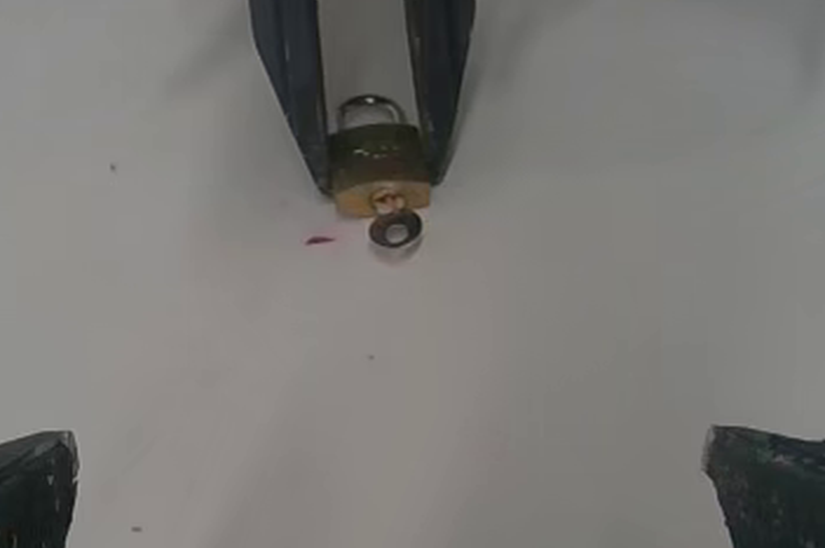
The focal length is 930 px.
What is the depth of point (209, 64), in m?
0.278
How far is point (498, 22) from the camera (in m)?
0.265
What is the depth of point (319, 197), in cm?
23.5
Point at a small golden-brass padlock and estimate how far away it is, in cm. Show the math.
Pixel: (380, 174)
Edge pixels: (331, 156), (423, 156)
Apparent span = 423 - 331 = 92 px
Real span ≈ 2.3 cm
Depth = focal length * real span / apparent span = 930 * 2.3 / 92 = 23.2 cm
